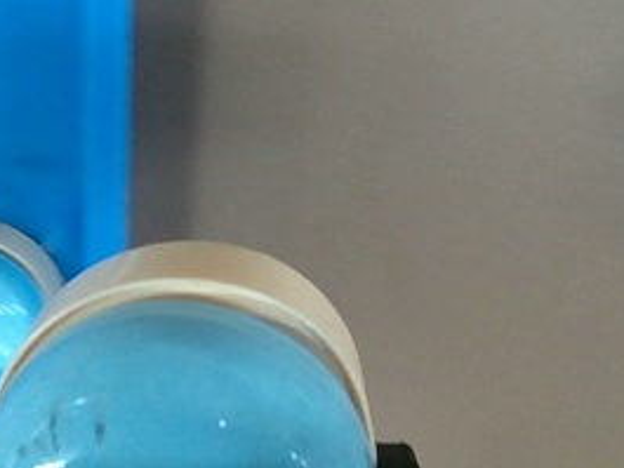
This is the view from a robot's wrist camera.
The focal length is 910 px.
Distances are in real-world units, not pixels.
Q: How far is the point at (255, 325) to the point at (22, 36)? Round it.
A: Approx. 0.23 meters
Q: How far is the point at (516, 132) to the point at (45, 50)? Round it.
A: Approx. 0.17 meters
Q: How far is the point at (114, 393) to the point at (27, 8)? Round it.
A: Approx. 0.23 meters
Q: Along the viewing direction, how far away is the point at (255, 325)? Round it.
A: Approx. 0.13 meters
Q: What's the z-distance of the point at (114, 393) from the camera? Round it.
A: Approx. 0.12 meters
